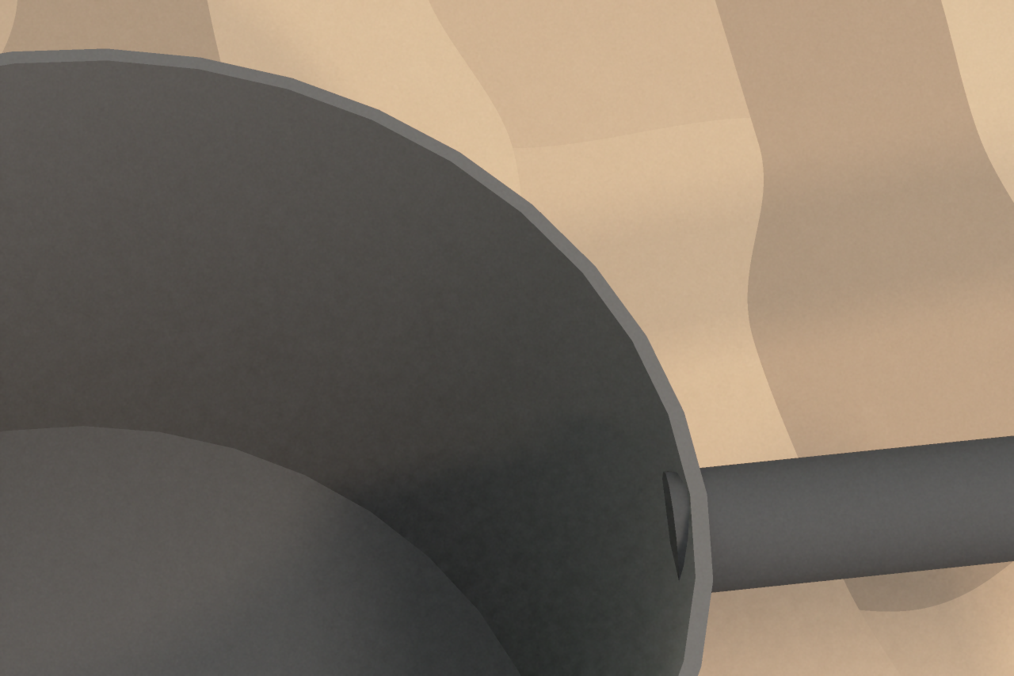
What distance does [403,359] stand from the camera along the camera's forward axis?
0.580 meters

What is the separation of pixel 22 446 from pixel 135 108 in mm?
101

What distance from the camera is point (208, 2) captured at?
710 millimetres

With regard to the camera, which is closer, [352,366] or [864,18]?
[352,366]

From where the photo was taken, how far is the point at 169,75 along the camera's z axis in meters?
0.540

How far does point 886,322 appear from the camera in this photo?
68.0 centimetres

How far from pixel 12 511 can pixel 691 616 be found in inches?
7.19

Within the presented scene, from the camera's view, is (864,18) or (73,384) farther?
(864,18)

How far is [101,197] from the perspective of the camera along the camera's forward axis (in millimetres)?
566

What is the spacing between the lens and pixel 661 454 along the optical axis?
0.511 m

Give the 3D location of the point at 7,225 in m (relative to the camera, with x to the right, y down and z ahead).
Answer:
(-0.097, -0.022, 0.567)

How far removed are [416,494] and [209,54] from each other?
14.8 centimetres

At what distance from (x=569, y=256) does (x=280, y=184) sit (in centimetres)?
6.6

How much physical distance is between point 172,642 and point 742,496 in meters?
0.148

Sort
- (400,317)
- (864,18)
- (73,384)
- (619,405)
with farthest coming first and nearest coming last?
(864,18)
(73,384)
(400,317)
(619,405)

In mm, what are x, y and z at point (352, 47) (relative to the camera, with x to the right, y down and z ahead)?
(-38, -71, 708)

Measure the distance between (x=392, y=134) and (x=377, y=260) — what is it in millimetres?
35

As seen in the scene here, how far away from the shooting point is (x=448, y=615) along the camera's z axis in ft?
1.989

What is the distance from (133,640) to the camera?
0.591 meters

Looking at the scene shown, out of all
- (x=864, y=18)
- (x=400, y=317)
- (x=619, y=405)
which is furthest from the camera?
(x=864, y=18)

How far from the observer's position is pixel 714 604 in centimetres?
62.3

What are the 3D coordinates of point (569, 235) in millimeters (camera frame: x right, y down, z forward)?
(15, -24, 681)
